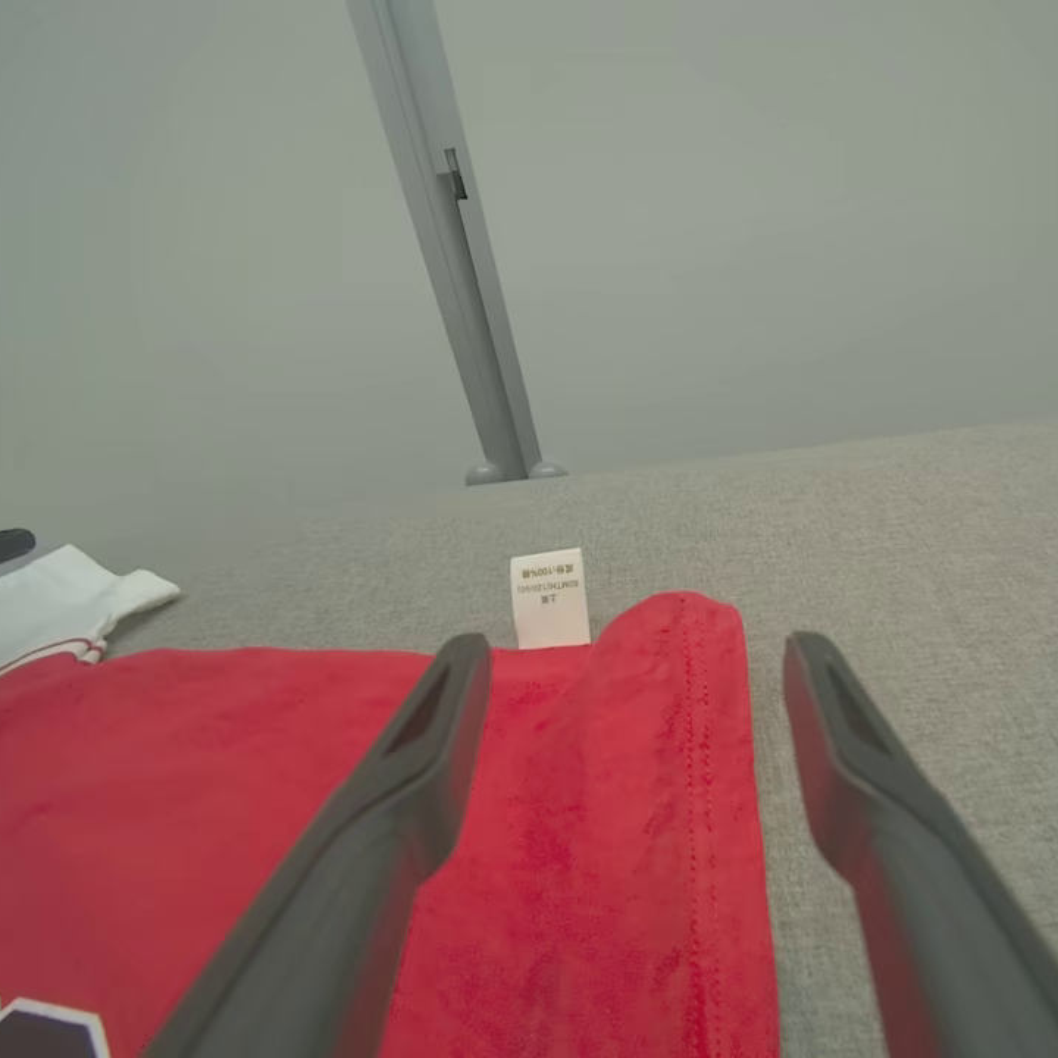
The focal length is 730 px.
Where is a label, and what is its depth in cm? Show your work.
Pixel: (547, 595)
Opposite edges: (543, 553), (554, 647)
Span in the image = sqrt((554 - 543)**2 + (647 - 553)**2) = 95 px
Physical span ~ 3.1 cm
Distance = focal length * physical span / span in the image = 730 * 3.1 / 95 = 23.8 cm
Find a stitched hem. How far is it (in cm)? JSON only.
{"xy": [698, 825], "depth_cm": 17.2}
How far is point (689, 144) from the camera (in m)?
0.534
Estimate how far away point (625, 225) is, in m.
0.570
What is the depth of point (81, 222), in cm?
60.6
